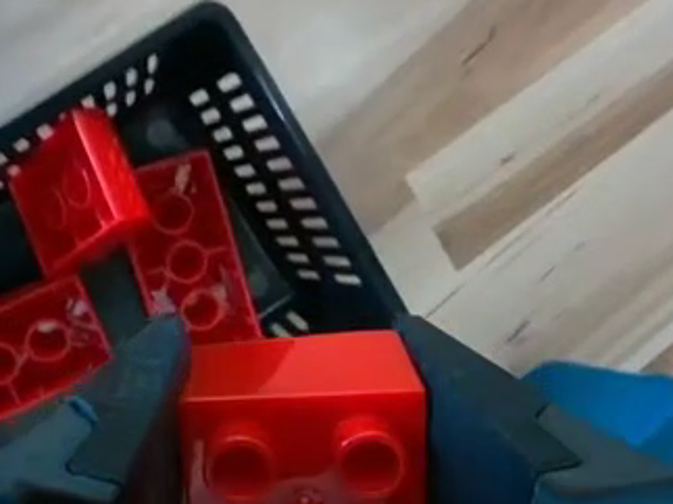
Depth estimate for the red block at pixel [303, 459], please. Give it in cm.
About 8.9 cm.
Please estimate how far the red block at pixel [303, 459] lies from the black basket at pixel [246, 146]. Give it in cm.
About 13.2 cm.
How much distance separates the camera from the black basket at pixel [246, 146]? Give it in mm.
About 204 mm.
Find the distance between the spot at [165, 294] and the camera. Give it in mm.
About 207 mm.
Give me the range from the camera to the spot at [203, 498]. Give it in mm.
About 87 mm.
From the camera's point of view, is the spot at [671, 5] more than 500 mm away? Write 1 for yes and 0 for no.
0
